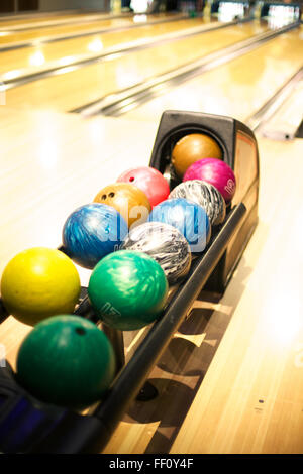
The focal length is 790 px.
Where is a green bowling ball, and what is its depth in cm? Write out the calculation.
Position in the image: (66, 362)
Endpoints: (18, 353), (114, 371)
Size in pixels = √((114 − 18)² + (371 − 353)²) = 98 px
True size ≈ 25.5 cm
Depth = focal length × true size ÷ size in pixels = 790 × 25.5 ÷ 98 = 205.6 cm
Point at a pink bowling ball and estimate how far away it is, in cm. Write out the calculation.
Position in the image: (213, 175)
Endpoints: (192, 164), (234, 187)
Size in pixels = √((234 − 192)² + (187 − 164)²) = 48 px
True size ≈ 18.2 cm
Depth = focal length × true size ÷ size in pixels = 790 × 18.2 ÷ 48 = 299.5 cm
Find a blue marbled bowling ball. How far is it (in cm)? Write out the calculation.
Position in the image: (93, 233)
Endpoints: (69, 255), (117, 212)
Size in pixels = √((117 − 69)² + (255 − 212)²) = 64 px
True size ≈ 21.5 cm
Depth = focal length × true size ÷ size in pixels = 790 × 21.5 ÷ 64 = 265.4 cm
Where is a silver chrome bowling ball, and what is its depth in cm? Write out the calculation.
Position in the image: (162, 248)
Endpoints: (133, 228), (189, 267)
Size in pixels = √((189 − 133)² + (267 − 228)²) = 68 px
True size ≈ 21.7 cm
Depth = focal length × true size ÷ size in pixels = 790 × 21.7 ÷ 68 = 252.1 cm
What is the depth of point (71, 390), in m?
2.064
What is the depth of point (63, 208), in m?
3.780
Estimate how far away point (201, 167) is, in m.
3.045
